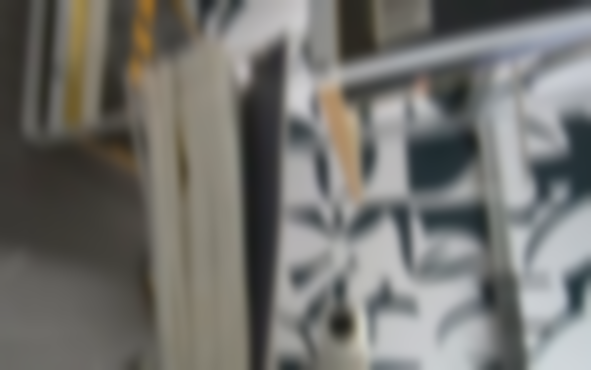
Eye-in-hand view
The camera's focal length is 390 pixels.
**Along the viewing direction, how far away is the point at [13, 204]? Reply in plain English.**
Along the camera's viewing axis, the point at [13, 204] is 22.7 centimetres out.

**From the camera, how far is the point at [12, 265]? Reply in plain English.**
In this image, the depth of the point at [12, 265] is roughly 21.9 centimetres.

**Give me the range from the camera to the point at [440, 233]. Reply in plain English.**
The depth at the point at [440, 233] is 89.6 centimetres.

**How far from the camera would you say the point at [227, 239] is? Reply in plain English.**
From where the picture was taken, the point at [227, 239] is about 6.6 centimetres away.

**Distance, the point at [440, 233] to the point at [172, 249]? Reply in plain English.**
From the point at [440, 233] to the point at [172, 249] it is 89.0 centimetres.

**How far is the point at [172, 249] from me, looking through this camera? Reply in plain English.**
Measured from the camera, the point at [172, 249] is 6.6 centimetres away.

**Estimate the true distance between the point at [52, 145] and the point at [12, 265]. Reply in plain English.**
The actual distance between the point at [52, 145] and the point at [12, 265] is close to 9.1 centimetres.

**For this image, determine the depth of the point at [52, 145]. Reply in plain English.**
Along the camera's viewing axis, the point at [52, 145] is 26.8 centimetres out.

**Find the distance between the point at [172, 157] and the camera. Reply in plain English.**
From the lens, the point at [172, 157] is about 6.8 centimetres away.

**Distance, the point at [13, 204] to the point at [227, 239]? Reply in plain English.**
A string stretched from the point at [13, 204] to the point at [227, 239] would measure 23.6 centimetres.

